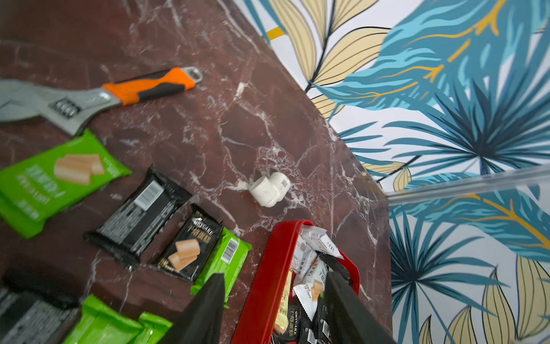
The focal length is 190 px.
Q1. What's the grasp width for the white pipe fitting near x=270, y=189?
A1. about 63 mm

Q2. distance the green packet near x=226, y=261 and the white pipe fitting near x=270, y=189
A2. about 109 mm

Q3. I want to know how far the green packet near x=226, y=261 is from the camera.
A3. about 242 mm

